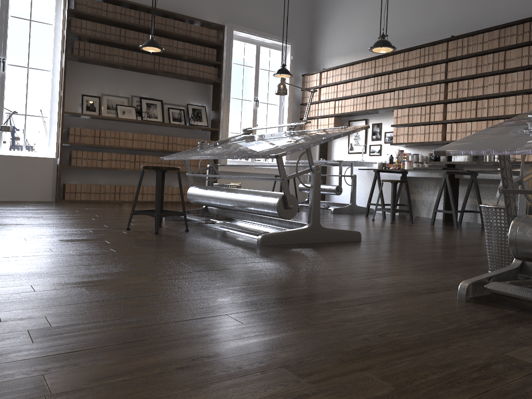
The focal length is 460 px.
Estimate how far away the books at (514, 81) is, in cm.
540.6
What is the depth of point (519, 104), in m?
5.316
